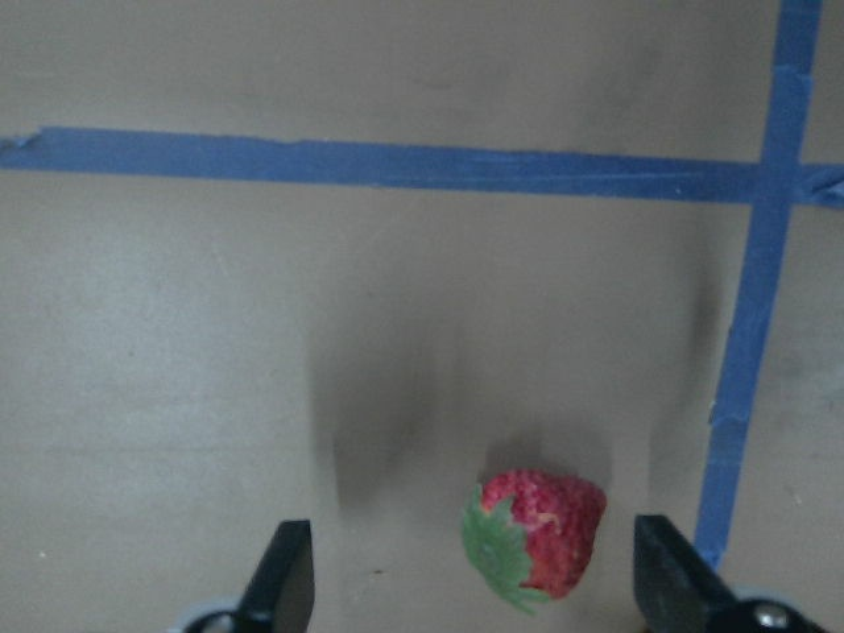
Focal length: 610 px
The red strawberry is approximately 3.1 centimetres in width.
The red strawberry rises 2.7 centimetres from the tabletop.
